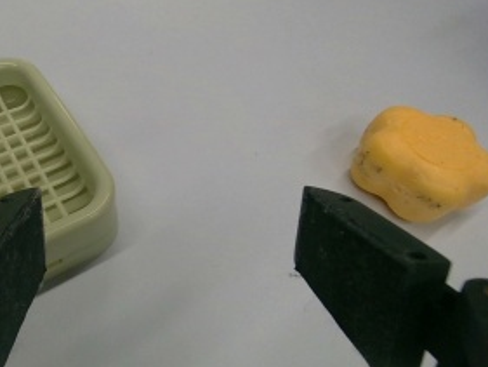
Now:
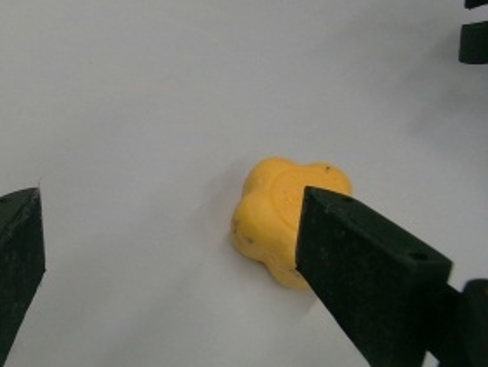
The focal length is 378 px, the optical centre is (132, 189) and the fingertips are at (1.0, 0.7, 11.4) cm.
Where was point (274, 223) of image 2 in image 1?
[406, 153]
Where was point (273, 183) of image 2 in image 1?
[403, 124]
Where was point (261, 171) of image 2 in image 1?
[389, 115]
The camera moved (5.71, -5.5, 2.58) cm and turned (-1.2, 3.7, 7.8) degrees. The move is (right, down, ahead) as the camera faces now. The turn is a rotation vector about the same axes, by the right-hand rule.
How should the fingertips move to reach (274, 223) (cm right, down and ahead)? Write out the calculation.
In image 1: (406, 153)
Lens distortion: small
With the camera's turn undone = (406, 153) rotated by (1.2, -3.7, -7.8) degrees = (364, 113)
Shift in y = 113 - 223 = -110 px
Pixels from centre = 113 - 189 = -76 px
Depth = (focal length · move down - pixels from centre · move ahead) / shift = (378 · (-5.5) - (-76) · 2.58) / (-110) = (-2079 - (-196.08)) / (-110) = -1882.92 / (-110) = 17.1 cm
Right of the camera = (x - centre x) · depth / focal length = (274 - 132) · 17.1 / 378 = 6.4 cm
Down from the camera = (y - centre y) · depth / focal length = (223 - 189) · 17.1 / 378 = 1.5 cm
Offset = (right, down, depth) - fingertips = (6.4, 1.5, 17.1) - (1.0, 0.7, 11.4) = (5.4, 0.8, 5.7) cm
Between the fingers? no
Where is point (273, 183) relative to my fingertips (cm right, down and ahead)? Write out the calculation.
In image 1: (403, 124)
Lens distortion: small
With the camera's turn undone = (403, 124) rotated by (1.2, -3.7, -7.8) degrees = (358, 85)
Shift in y = 85 - 183 = -98 px
Pixels from centre = 85 - 189 = -104 px
Depth = (focal length · move down - pixels from centre · move ahead) / shift = (378 · (-5.5) - (-104) · 2.58) / (-98) = (-2079 - (-268.32)) / (-98) = -1810.68 / (-98) = 18.5 cm
Right of the camera = (x - centre x) · depth / focal length = (273 - 132) · 18.5 / 378 = 6.9 cm
Down from the camera = (y - centre y) · depth / focal length = (183 - 189) · 18.5 / 378 = -0.3 cm
Offset = (right, down, depth) - fingertips = (6.9, -0.3, 18.5) - (1.0, 0.7, 11.4) = (5.9, -1.0, 7.1) cm
Between the fingers? no
